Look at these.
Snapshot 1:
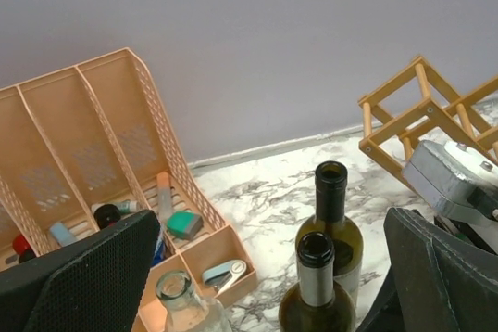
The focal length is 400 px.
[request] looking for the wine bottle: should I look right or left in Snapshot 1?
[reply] Right.
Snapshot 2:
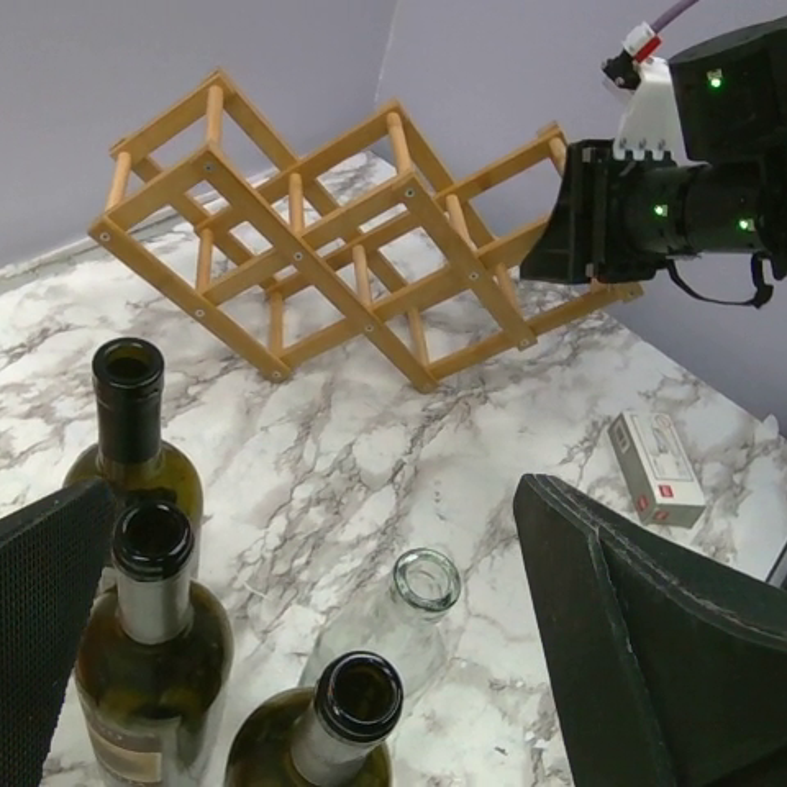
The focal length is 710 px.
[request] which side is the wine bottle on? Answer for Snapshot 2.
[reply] Left.
